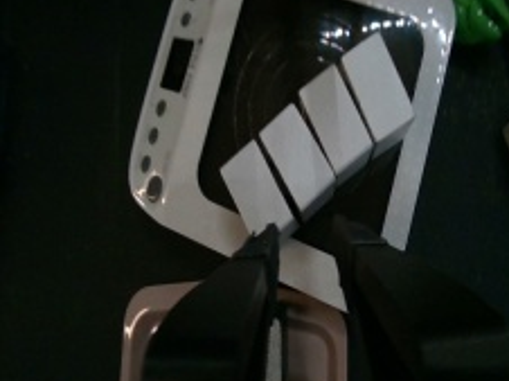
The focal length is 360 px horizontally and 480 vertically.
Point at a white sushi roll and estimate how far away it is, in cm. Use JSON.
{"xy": [327, 134], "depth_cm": 17.0}
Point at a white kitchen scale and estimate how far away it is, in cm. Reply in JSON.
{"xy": [203, 43], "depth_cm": 21.9}
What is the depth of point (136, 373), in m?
0.230
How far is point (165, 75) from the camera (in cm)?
22.6
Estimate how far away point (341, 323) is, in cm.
21.7
